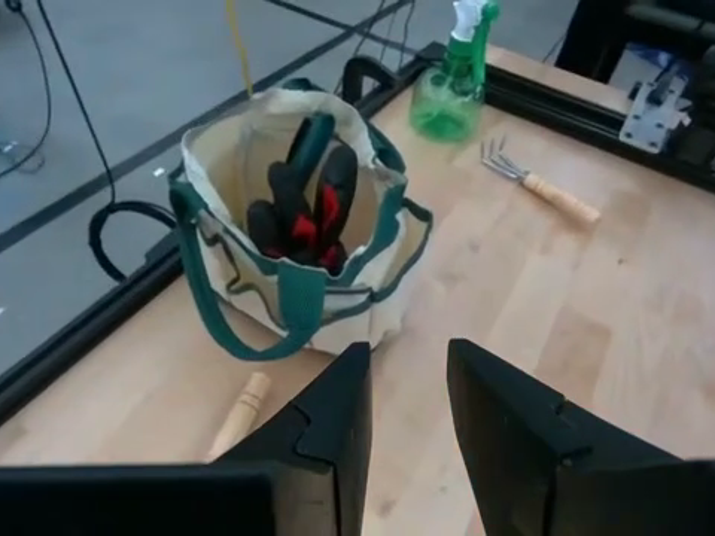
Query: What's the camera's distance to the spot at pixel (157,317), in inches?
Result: Approximately 15.7 inches.
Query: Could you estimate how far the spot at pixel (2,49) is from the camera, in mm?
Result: I'd estimate 2227 millimeters.
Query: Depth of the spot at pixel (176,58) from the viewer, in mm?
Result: It's about 2310 millimeters away.
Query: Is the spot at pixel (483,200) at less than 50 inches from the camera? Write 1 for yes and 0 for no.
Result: 1
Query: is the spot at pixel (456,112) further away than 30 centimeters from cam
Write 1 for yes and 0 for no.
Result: 1
